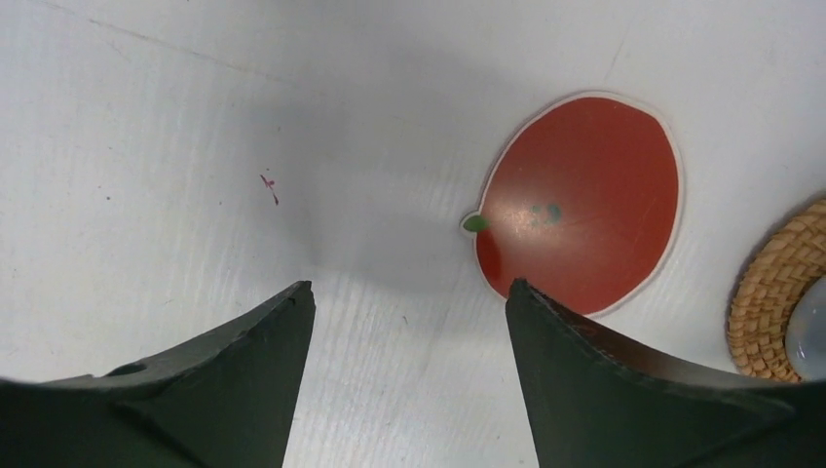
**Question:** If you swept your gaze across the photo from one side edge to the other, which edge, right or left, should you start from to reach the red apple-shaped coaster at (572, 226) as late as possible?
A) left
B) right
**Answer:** A

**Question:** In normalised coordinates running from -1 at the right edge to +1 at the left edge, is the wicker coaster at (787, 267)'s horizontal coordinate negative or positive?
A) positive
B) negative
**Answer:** B

